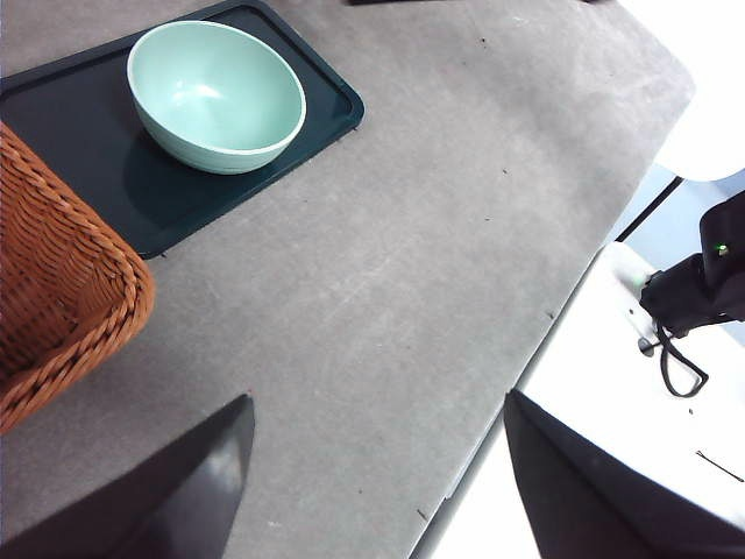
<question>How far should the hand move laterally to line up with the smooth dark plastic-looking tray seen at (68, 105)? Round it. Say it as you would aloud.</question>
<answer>left by twenty-three centimetres</answer>
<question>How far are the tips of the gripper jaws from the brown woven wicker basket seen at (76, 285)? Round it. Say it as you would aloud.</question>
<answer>twenty-six centimetres</answer>
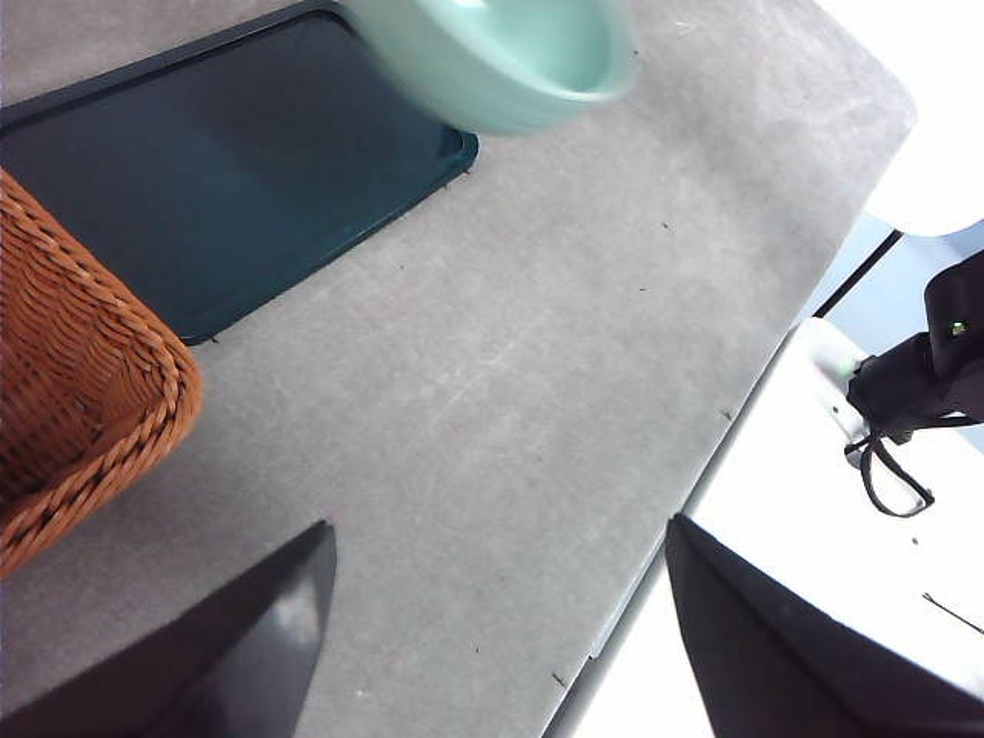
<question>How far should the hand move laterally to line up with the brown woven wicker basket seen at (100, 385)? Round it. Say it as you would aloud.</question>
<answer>left by eighteen centimetres</answer>
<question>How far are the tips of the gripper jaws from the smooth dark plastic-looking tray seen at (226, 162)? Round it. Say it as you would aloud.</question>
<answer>thirty-six centimetres</answer>
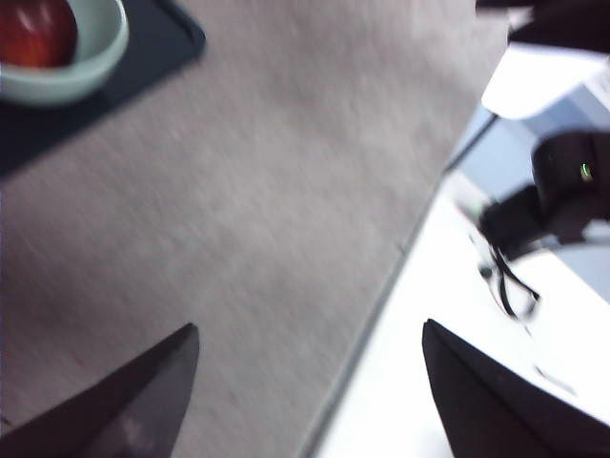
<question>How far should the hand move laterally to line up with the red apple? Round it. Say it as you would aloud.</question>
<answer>left by eighteen centimetres</answer>
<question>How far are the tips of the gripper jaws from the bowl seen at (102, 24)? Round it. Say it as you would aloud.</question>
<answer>thirty centimetres</answer>
